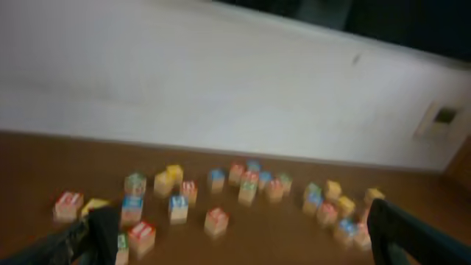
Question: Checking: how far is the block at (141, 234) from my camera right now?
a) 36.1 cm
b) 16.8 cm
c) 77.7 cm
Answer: a)

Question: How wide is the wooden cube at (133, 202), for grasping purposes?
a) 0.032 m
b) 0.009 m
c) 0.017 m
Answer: a)

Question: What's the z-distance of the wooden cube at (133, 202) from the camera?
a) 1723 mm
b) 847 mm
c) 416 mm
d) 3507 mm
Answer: c)

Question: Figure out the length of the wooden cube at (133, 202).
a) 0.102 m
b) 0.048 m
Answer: b)

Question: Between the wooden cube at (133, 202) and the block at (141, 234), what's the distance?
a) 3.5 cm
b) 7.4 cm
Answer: b)

